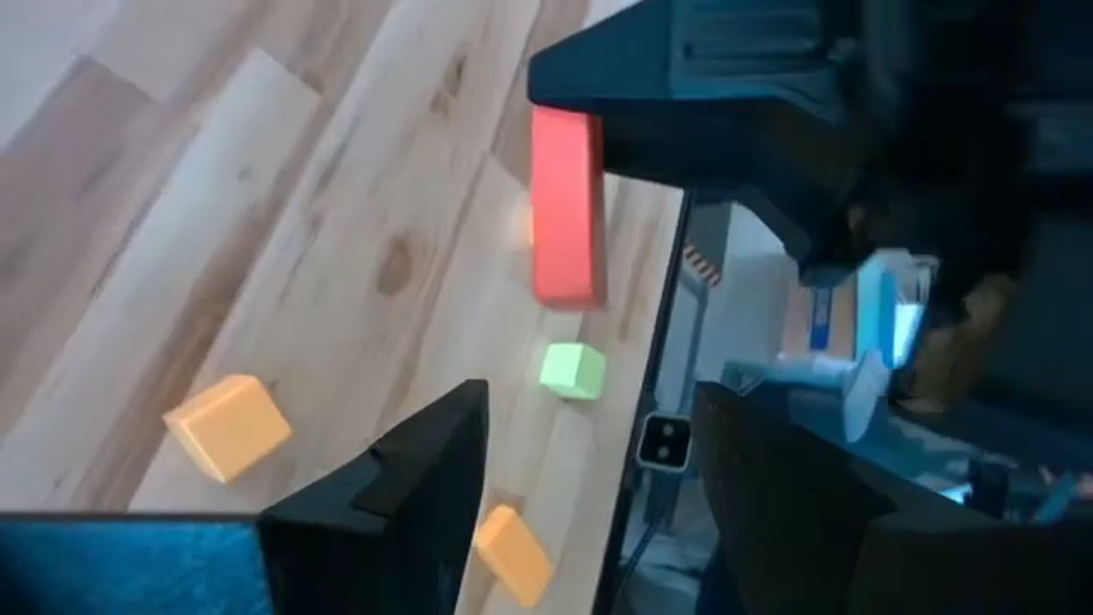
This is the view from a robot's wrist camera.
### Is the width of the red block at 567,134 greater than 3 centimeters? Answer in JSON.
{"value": false}

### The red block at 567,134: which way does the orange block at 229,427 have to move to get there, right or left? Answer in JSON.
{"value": "right"}

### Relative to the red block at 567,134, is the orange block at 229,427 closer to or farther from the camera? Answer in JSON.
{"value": "farther"}

